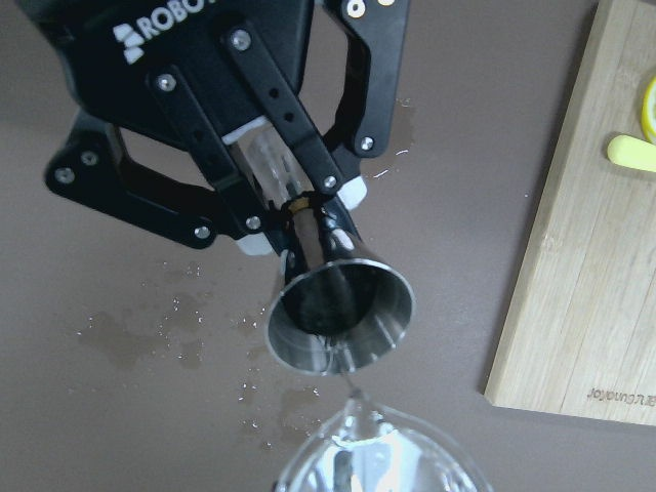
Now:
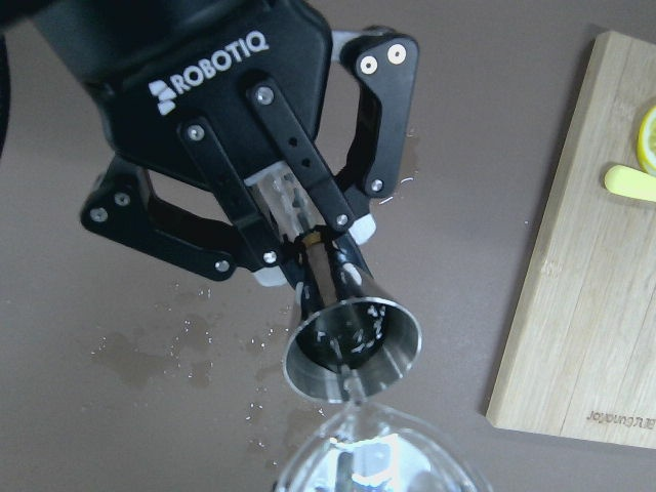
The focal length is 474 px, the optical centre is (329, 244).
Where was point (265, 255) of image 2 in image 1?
[248, 220]
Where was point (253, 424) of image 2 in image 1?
[246, 405]
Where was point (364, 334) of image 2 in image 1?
[353, 301]
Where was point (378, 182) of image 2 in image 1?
[368, 141]
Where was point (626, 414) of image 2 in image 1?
[627, 391]
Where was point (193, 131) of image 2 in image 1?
[163, 81]
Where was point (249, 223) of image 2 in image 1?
[229, 185]
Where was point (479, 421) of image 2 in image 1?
[477, 400]
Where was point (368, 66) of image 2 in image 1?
[355, 8]
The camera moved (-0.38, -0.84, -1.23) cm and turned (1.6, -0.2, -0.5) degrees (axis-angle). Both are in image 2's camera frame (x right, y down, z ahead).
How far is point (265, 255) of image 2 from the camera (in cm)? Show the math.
Same point in image 1: (248, 220)
Lens distortion: small
Corrected for the turn = (248, 220) rotated by (-1.6, 0.2, 0.5) degrees = (250, 233)
Disparity in y = 233 - 255 = -22 px
Pixels from centre = 233 - 244 = -11 px
Depth = (focal length × move down - pixels from centre × move ahead) / disparity = (474 × (-0.84) - (-11) × (-1.23)) / (-22) = (-398.16 - 13.53) / (-22) = -411.69 / (-22) = 18.7 cm
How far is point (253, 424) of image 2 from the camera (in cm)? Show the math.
Same point in image 1: (246, 405)
Lens distortion: small
Corrected for the turn = (246, 405) rotated by (-1.6, 0.2, 0.5) degrees = (245, 419)
Disparity in x = 245 - 253 = -8 px, too small to triangulate
Depth by eye ≈ 38.9 cm
